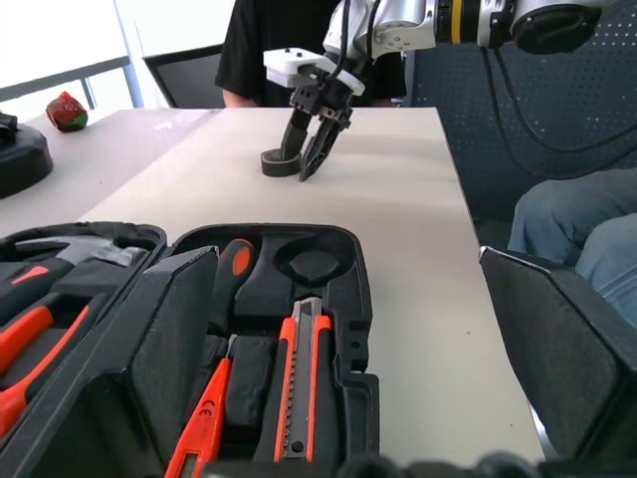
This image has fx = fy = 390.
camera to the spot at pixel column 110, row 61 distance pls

122.6 cm

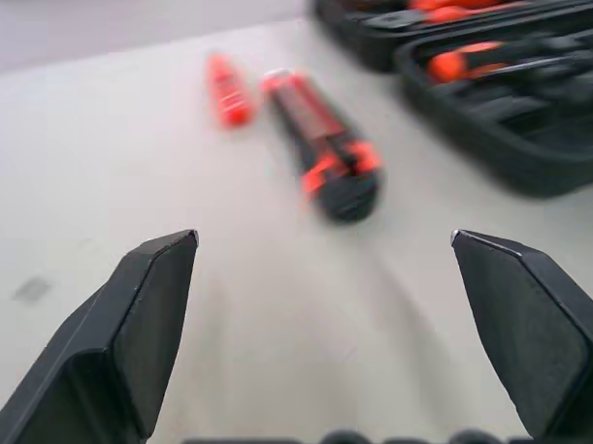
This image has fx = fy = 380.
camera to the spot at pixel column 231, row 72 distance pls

27.0 cm

